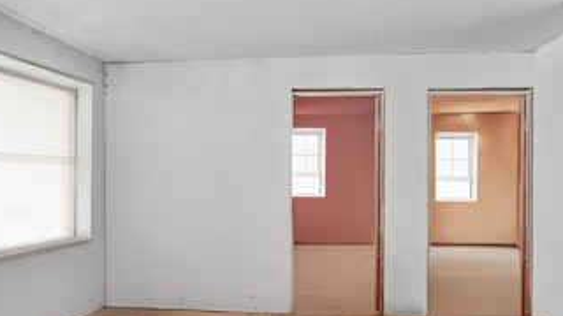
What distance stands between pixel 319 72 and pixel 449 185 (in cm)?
594

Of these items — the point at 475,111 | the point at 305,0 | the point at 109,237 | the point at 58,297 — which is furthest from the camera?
the point at 475,111

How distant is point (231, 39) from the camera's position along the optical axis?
15.3 feet

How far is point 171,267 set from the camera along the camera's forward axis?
17.8 ft

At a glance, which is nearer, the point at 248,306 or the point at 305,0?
the point at 305,0

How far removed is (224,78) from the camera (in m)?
5.42

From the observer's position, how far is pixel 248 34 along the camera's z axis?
448 centimetres

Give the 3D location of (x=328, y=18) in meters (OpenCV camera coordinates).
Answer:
(0.33, -0.98, 4.02)

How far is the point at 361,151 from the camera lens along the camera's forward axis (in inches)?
399

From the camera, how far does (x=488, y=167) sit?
10328 millimetres

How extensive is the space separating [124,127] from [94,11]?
5.99 feet

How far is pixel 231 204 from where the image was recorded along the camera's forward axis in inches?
211

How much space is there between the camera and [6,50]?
12.9 feet

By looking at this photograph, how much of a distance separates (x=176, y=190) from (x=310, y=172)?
5046 mm

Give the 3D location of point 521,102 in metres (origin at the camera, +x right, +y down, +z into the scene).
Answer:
(2.20, -0.50, 5.19)

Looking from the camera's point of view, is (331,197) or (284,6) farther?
(331,197)

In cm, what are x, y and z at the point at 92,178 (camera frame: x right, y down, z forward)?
(-173, 19, 520)

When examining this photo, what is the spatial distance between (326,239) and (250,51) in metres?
5.69

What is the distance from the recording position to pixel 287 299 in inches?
207

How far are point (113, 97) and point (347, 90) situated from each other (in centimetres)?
227

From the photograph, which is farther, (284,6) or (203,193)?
(203,193)

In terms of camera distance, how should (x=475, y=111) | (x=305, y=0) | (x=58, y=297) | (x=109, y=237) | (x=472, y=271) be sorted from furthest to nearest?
(x=475, y=111) > (x=472, y=271) > (x=109, y=237) > (x=58, y=297) > (x=305, y=0)

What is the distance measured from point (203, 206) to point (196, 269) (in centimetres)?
61
